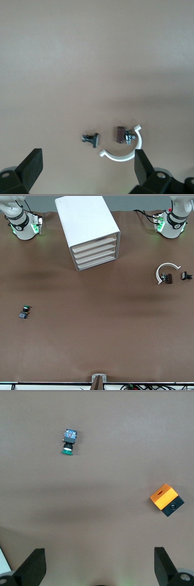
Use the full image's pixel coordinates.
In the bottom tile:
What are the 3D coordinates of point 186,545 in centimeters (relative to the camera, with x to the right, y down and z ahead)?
(32.6, 20.8, 65.7)

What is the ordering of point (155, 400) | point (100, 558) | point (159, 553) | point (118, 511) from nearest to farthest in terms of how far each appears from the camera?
point (159, 553)
point (155, 400)
point (118, 511)
point (100, 558)

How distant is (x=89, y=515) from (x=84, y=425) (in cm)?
31.0

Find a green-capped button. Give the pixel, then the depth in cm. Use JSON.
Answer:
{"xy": [68, 443], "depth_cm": 60.4}

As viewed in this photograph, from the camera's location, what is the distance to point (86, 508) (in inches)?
26.18

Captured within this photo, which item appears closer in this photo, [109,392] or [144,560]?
[109,392]

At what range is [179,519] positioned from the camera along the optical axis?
2.098 feet

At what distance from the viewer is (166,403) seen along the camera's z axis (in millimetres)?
566

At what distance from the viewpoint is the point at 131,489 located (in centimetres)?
63.5

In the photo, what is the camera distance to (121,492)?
0.640 m

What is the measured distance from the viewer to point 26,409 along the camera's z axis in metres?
0.615

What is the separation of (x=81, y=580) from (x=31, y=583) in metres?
0.663

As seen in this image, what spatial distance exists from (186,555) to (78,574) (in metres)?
0.410

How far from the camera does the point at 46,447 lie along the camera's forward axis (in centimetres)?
63.5

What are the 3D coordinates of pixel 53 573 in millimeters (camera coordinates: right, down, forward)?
(-165, 324, 731)

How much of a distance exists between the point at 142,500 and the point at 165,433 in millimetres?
236

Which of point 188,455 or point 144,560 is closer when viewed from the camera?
point 188,455

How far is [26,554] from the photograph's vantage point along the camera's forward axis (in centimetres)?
72.3
